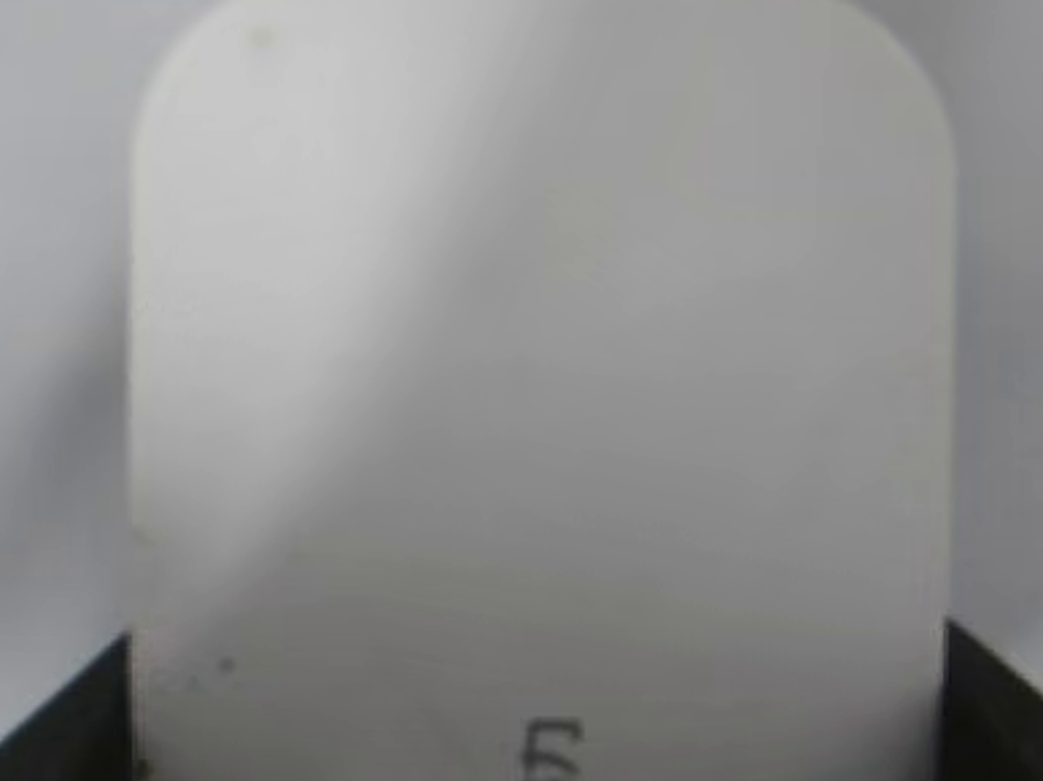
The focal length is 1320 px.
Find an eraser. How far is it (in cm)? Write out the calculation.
Location: (543, 372)
Edges: (138, 545), (947, 545)
Size in pixels = 947 - 138 = 809 px
Real size ≈ 5.9 cm
Depth = focal length × real size / size in pixels = 1320 × 5.9 / 809 = 9.6 cm
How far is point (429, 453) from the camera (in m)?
0.095
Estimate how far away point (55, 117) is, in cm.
12.3
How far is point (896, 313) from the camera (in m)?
0.097
